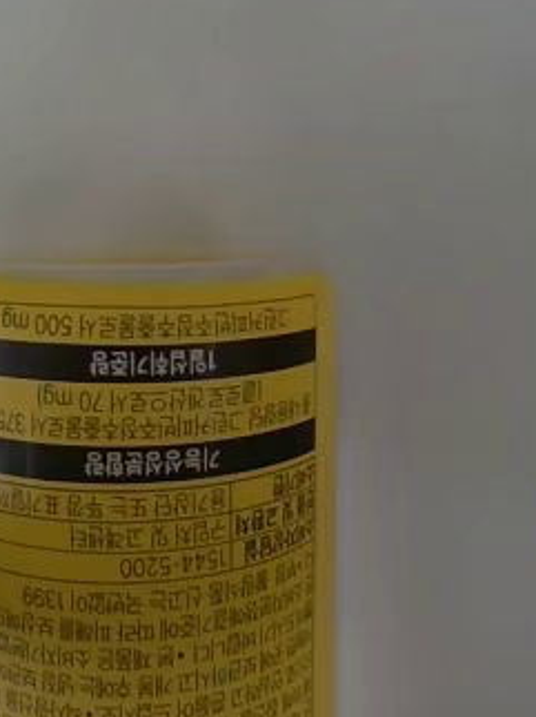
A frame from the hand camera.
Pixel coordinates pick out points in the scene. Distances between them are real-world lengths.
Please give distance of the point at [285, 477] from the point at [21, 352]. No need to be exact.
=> 4 centimeters
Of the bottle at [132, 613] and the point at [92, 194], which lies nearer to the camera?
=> The bottle at [132, 613]
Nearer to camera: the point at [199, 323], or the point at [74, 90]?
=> The point at [199, 323]
